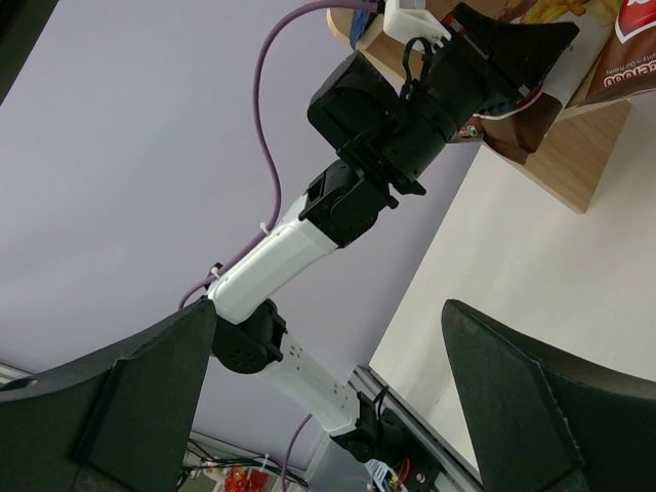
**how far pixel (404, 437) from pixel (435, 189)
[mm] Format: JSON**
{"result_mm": 590}

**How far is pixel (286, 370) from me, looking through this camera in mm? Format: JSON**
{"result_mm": 541}

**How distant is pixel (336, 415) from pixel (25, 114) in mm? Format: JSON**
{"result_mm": 801}

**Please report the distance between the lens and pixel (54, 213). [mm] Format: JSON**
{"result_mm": 794}

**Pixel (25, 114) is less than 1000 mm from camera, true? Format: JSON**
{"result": true}

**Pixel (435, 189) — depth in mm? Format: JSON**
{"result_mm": 1009}

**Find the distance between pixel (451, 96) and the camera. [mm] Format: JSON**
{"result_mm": 345}

